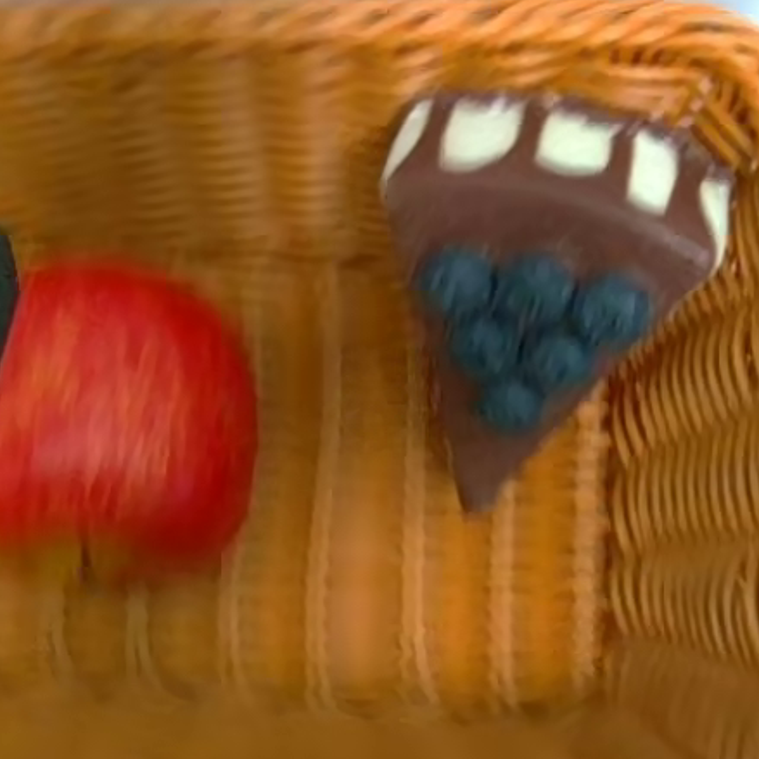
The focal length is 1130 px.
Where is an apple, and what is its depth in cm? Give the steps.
Location: (116, 415)
Endpoints: (101, 541), (132, 268)
Span in pixels = √((132 − 101)² + (541 − 268)²) = 275 px
Actual span ≈ 6.0 cm
Distance from the camera = focal length × actual span / span in pixels = 1130 × 6.0 / 275 = 24.7 cm
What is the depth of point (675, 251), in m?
0.224
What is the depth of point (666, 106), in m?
0.260
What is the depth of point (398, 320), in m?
0.316
